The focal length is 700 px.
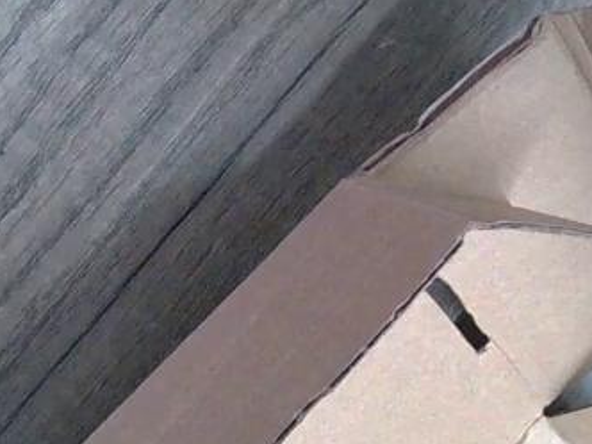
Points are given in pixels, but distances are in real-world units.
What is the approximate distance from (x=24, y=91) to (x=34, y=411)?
0.252ft

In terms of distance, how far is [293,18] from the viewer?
0.582 ft

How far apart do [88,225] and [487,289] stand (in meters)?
0.10

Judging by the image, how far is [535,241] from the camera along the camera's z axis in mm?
178

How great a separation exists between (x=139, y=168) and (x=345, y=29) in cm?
6.2

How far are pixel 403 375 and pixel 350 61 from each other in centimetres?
8.1

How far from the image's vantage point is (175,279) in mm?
172

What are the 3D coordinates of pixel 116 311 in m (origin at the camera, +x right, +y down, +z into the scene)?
(-0.044, 0.022, 0.170)

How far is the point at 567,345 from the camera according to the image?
0.18m

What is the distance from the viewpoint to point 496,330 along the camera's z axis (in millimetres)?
180

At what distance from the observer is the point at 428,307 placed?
0.580 ft

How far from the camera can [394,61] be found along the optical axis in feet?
0.59

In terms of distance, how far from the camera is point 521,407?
183 mm

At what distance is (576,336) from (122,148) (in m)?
0.13

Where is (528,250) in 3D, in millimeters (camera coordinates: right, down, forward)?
(59, 7, 178)

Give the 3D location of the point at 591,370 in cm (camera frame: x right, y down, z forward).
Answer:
(8.0, 4.0, 18.7)

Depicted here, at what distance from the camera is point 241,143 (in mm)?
175

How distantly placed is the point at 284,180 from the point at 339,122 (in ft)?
0.07
